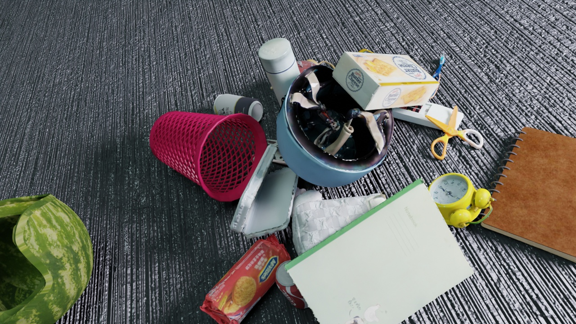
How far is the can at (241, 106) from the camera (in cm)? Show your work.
Edges: (213, 102), (263, 111)
True size ~ 12.5 cm
Apparent size = sqrt((263 - 213)**2 + (111 - 102)**2) = 51 px
Focal length ~ 410 px
Distance = focal length * true size / apparent size = 410 * 12.5 / 51 = 100.5 cm
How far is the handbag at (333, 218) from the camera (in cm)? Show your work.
Edges: (296, 252), (384, 194)
True size ~ 17.8 cm
Apparent size = sqrt((384 - 296)**2 + (252 - 194)**2) = 105 px
Distance = focal length * true size / apparent size = 410 * 17.8 / 105 = 69.5 cm
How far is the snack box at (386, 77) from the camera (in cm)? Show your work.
Edges: (333, 77), (439, 83)
True size ~ 20.9 cm
Apparent size = sqrt((439 - 333)**2 + (83 - 77)**2) = 106 px
Distance = focal length * true size / apparent size = 410 * 20.9 / 106 = 80.8 cm
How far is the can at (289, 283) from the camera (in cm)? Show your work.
Edges: (283, 261), (302, 309)
True size ~ 8.4 cm
Apparent size = sqrt((302 - 283)**2 + (309 - 261)**2) = 52 px
Distance = focal length * true size / apparent size = 410 * 8.4 / 52 = 66.2 cm
